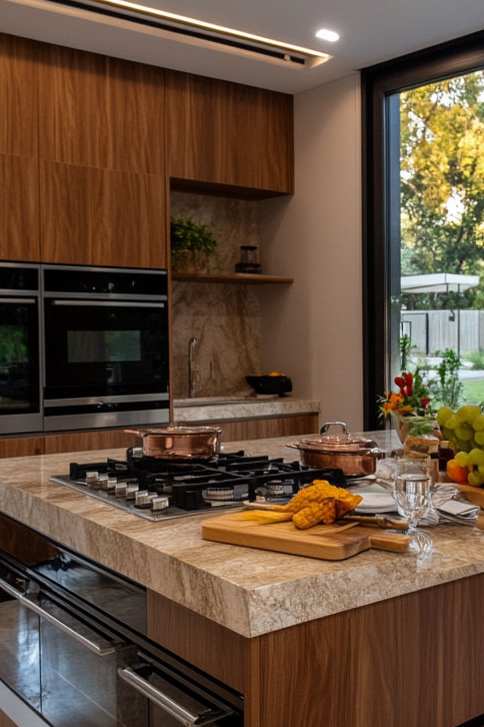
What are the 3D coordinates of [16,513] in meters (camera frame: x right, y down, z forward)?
(-0.55, 0.37, 2.10)

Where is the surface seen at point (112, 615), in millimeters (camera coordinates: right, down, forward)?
(-262, 513, 1730)

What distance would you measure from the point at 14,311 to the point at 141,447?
1.75 m

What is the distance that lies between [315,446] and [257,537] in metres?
0.73

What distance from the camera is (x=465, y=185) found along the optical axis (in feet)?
13.6

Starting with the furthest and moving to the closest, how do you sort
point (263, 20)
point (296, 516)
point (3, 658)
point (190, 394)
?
point (190, 394), point (263, 20), point (3, 658), point (296, 516)

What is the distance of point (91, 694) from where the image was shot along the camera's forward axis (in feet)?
6.03

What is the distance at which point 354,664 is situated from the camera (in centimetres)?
137

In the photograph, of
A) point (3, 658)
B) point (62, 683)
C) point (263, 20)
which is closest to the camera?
point (62, 683)

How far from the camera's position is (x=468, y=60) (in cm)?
404

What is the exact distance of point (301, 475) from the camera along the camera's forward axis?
191cm

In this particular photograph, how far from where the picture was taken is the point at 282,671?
1.27 m

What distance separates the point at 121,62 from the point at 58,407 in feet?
5.87

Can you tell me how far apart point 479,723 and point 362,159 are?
3.49 metres

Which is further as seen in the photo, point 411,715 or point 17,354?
point 17,354

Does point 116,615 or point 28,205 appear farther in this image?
point 28,205

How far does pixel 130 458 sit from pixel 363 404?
2.62m

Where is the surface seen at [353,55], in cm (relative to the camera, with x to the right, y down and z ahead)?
(57, -158, 430)

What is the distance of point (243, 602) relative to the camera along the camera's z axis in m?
1.22

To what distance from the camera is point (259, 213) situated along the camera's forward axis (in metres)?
5.36

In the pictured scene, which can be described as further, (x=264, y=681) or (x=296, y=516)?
(x=296, y=516)

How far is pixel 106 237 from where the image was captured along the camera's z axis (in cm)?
422

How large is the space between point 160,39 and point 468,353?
7.02 ft
